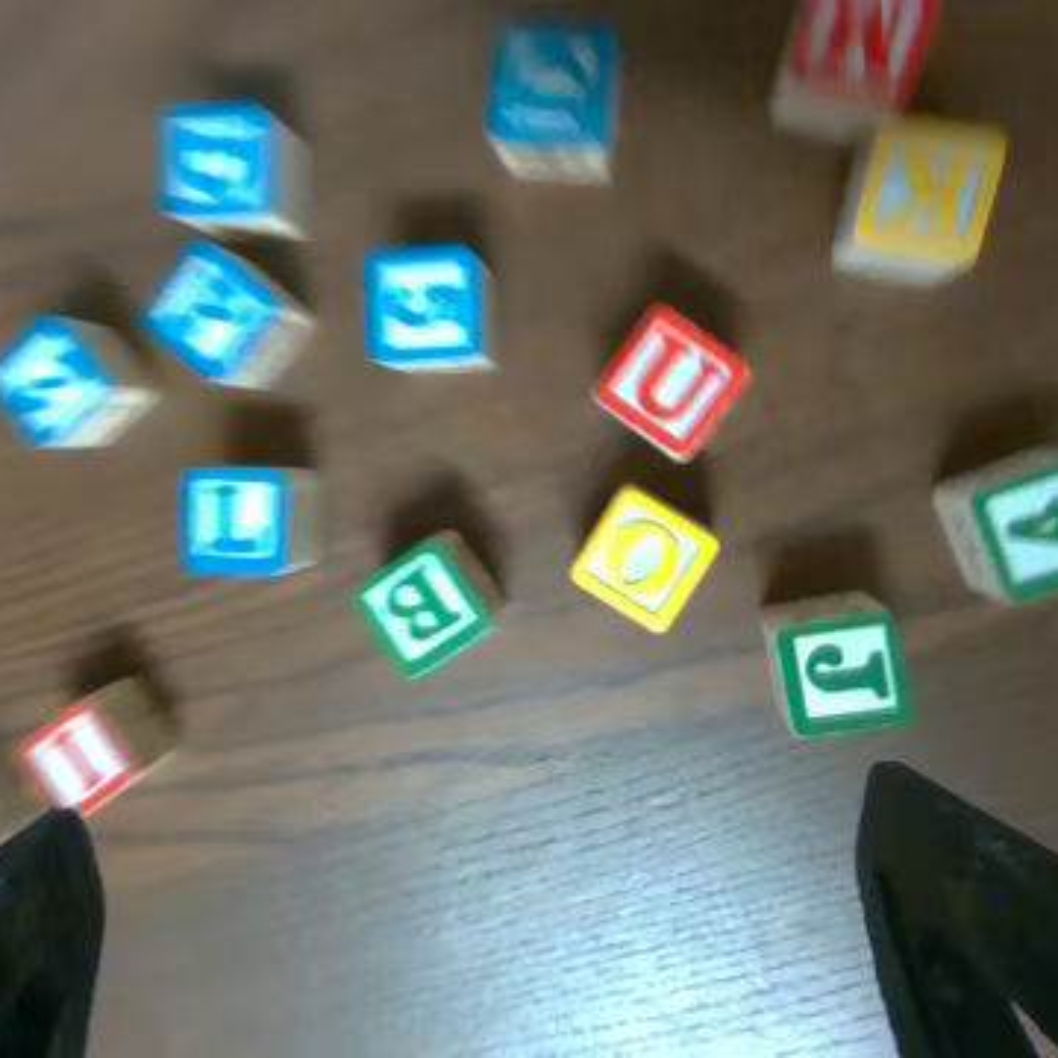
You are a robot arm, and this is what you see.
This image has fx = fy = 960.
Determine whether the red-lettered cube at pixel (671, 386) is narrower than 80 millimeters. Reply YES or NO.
YES

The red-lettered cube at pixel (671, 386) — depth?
Approximately 0.25 meters.

